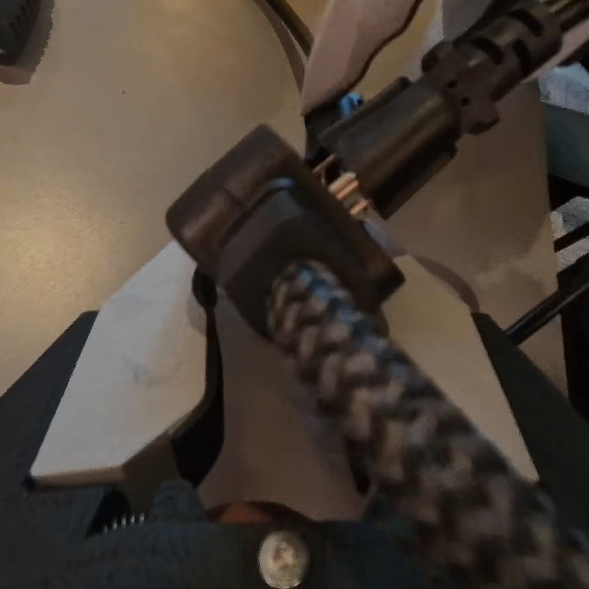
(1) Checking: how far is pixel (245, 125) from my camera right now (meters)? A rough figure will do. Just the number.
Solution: 0.22
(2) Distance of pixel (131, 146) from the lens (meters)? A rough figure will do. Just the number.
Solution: 0.19
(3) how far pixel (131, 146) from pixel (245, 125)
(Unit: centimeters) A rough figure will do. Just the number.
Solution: 6
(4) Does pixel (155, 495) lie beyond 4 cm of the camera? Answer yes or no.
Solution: yes
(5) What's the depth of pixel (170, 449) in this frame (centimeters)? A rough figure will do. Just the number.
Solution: 7
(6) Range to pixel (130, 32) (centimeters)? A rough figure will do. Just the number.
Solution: 21
